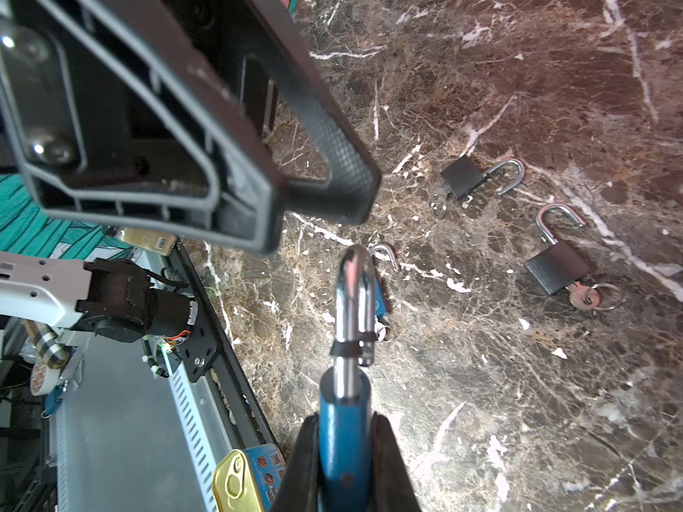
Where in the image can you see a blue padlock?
(341,441)

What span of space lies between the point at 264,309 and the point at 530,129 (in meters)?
0.344

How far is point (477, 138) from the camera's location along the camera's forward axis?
0.290 m

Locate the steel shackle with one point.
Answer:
[354, 289]

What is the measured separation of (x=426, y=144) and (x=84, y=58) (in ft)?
0.991

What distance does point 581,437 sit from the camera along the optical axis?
191mm

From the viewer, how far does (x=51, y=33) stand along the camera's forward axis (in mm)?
63

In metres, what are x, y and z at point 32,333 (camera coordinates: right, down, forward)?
(-0.748, 0.175, 0.696)

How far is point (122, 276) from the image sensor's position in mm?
364

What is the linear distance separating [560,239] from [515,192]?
2.05 inches

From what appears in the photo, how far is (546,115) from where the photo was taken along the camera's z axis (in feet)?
0.859

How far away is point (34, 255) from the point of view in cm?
56.9

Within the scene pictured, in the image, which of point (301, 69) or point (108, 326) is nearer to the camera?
point (301, 69)

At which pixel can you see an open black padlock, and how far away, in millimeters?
[556, 268], 215 millimeters

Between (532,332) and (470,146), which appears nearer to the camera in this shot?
(532,332)

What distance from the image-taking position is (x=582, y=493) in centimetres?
18.3

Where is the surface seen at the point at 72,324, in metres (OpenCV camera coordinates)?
(-0.306, 0.073, 0.328)

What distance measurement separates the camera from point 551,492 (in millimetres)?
190

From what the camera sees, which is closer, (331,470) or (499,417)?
(331,470)

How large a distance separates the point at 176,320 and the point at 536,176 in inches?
18.41

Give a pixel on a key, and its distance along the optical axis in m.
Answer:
(583,300), 0.207 m
